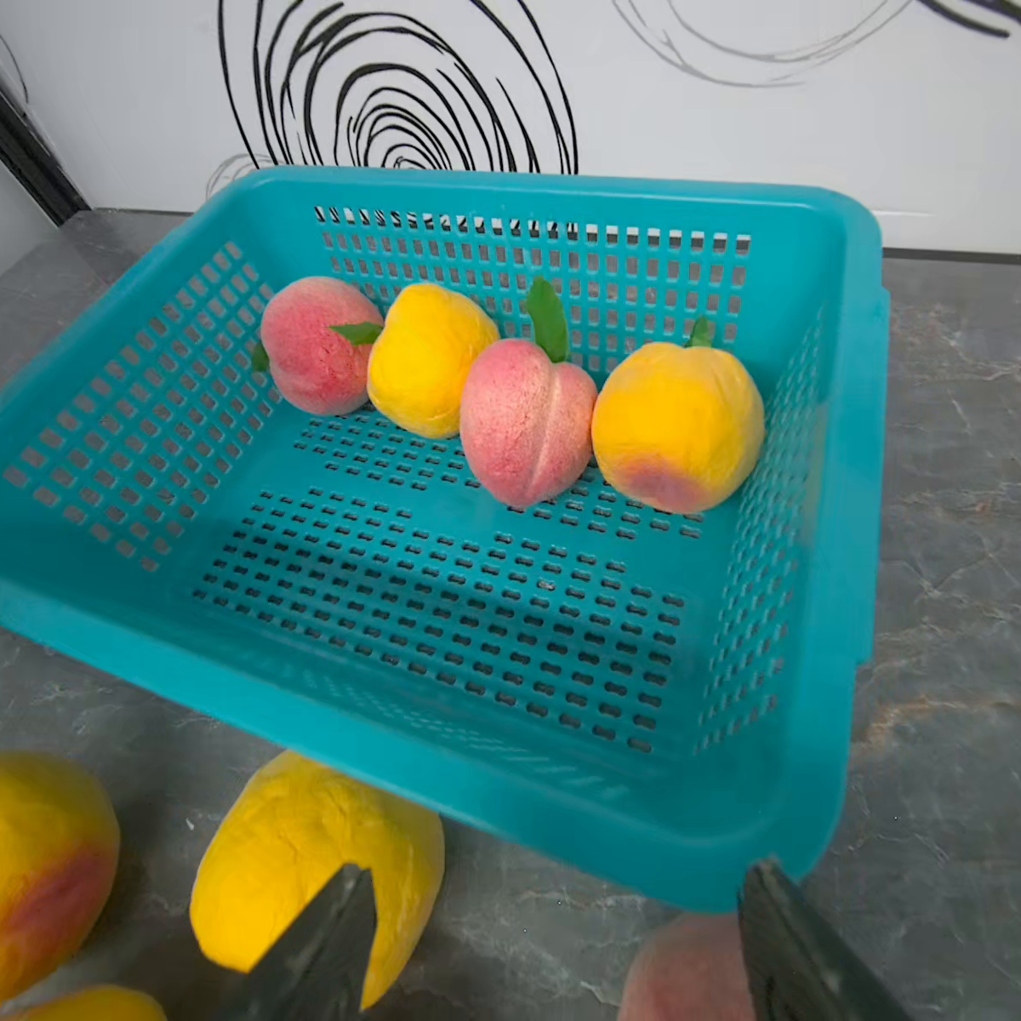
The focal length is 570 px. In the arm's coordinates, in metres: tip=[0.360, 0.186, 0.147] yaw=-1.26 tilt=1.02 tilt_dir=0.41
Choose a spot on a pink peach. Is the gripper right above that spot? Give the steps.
Pink peach: at (676, 971)
Going straight down, the gripper lands at: (609, 852)
Gap right in the image ≈ 0.013 m
Gap up in the image ≈ -0.024 m
Image right, in the arm's axes = (cos(yaw), sin(yaw)) = (cos(-1.26), sin(-1.26)) = (0.306, -0.952)
Image up, in the arm's axes = (-sin(yaw), cos(yaw)) = (0.952, 0.306)
Move = gap right * image right + gap up * image up = 0.013 * (0.306, -0.952) + (-0.024) * (0.952, 0.306) = (-0.019, -0.020) m
New position = tip + move = (0.360, 0.186) + (-0.019, -0.020) = (0.341, 0.166) m
Distance to move = sqrt((-0.019)^2 + (-0.020)^2) = 0.028 m
Lined up (within 0.02 m)? 0.028 >= 0.02, so no
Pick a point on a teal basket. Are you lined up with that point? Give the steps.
Teal basket: at (537, 190)
Going straight down, the gripper lands at: (609, 852)
Gap right in the image ≈ -0.027 m
Gap up in the image ≈ 0.268 m
Image right, in the arm's axes = (cos(yaw), sin(yaw)) = (cos(-1.26), sin(-1.26)) = (0.306, -0.952)
Image up, in the arm's axes = (-sin(yaw), cos(yaw)) = (0.952, 0.306)
Move = gap right * image right + gap up * image up = -0.027 * (0.306, -0.952) + 0.268 * (0.952, 0.306) = (0.247, 0.108) m
New position = tip + move = (0.360, 0.186) + (0.247, 0.108) = (0.607, 0.294) m
Distance to move = sqrt(0.247^2 + 0.108^2) = 0.270 m
Lined up (within 0.02 m)? 0.270 >= 0.02, so no
